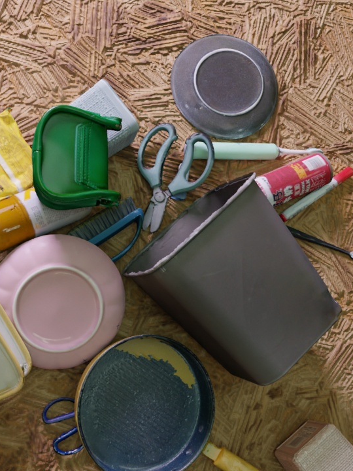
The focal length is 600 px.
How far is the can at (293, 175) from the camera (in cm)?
91.7
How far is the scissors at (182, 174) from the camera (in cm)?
89.5
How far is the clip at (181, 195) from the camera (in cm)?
91.4
